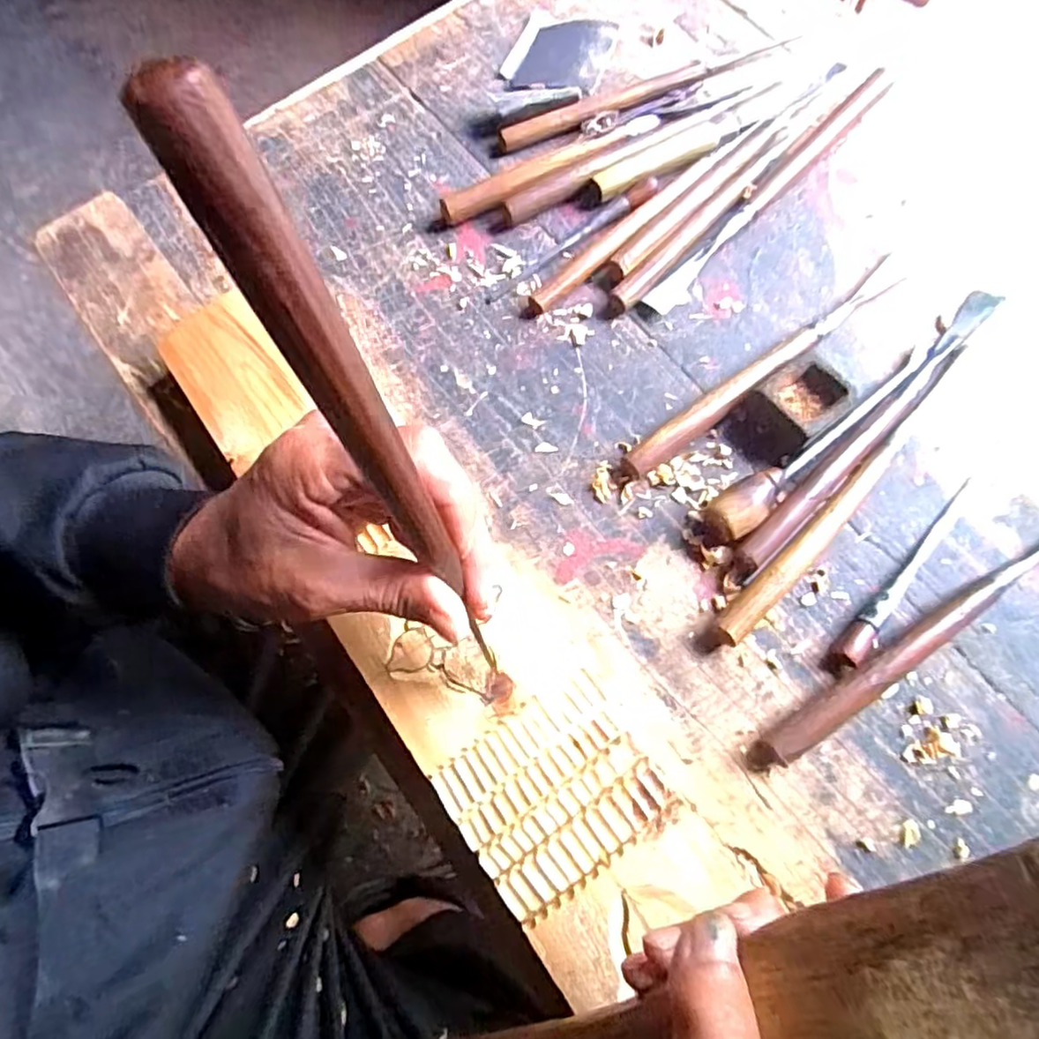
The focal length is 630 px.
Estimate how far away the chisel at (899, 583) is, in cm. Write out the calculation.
Opposite edges: (970, 482), (825, 663)
True span ≈ 13.5 cm
Span in pixels = sqrt((970 - 825)^2 + (663 - 482)^2) = 232 px
Distance from the camera = focal length * true span / span in pixels = 630 * 13.5 / 232 = 36.7 cm
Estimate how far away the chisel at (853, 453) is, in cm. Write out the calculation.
Opposite edges: (993, 294), (740, 571)
True span ≈ 23.1 cm
Span in pixels = sqrt((993 - 740)^2 + (571 - 294)^2) = 375 px
Distance from the camera = focal length * true span / span in pixels = 630 * 23.1 / 375 = 38.8 cm
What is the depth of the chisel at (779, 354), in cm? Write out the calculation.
Opposite edges: (621, 476), (901, 263)
True span ≈ 22.5 cm
Span in pixels = sqrt((901 - 621)^2 + (476 - 263)^2) = 352 px
Distance from the camera = focal length * true span / span in pixels = 630 * 22.5 / 352 = 40.3 cm
